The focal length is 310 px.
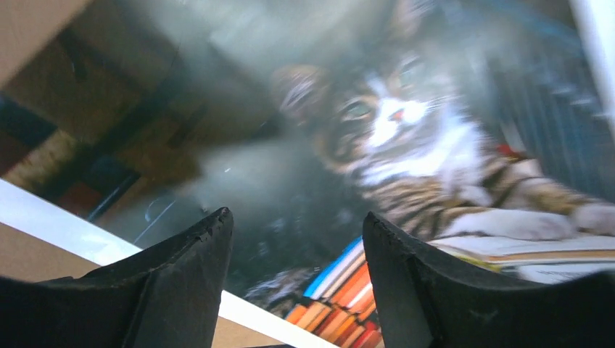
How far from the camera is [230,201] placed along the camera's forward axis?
17.7 centimetres

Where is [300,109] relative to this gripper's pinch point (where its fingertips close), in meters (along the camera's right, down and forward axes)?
(0.002, -0.054, 0.022)

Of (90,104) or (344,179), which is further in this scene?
(344,179)

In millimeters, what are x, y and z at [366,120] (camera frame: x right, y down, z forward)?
(40, -35, 194)

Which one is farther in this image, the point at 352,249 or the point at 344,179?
the point at 352,249

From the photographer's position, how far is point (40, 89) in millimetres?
119

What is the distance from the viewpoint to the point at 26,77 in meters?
0.116

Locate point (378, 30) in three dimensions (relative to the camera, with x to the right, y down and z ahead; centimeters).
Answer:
(4.2, -8.0, 17.1)

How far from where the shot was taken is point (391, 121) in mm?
203

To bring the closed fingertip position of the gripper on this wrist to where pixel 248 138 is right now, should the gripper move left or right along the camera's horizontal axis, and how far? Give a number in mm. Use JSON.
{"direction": "left", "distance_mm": 26}

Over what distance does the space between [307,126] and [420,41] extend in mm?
85

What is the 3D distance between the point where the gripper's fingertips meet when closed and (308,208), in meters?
0.055

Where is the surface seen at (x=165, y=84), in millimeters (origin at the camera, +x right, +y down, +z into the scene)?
(-60, -41, 137)

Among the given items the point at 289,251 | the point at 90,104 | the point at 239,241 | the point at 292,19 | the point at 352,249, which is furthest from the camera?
the point at 352,249

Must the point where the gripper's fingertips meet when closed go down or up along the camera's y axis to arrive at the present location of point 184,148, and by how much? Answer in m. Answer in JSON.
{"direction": "up", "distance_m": 0.031}

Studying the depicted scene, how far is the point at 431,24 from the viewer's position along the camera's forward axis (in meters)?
0.183

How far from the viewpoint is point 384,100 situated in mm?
193

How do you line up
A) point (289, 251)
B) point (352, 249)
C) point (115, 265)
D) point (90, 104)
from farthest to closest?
1. point (352, 249)
2. point (289, 251)
3. point (90, 104)
4. point (115, 265)

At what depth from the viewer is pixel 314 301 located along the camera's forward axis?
9.83 inches

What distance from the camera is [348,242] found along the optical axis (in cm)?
23.6

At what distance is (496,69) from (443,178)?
87 mm

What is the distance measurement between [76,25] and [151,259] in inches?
3.76

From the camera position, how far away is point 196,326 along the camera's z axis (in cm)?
9.8

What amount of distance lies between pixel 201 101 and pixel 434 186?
19.0 cm

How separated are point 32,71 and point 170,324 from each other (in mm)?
109

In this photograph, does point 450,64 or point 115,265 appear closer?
point 115,265

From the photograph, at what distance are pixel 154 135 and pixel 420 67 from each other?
15.8cm
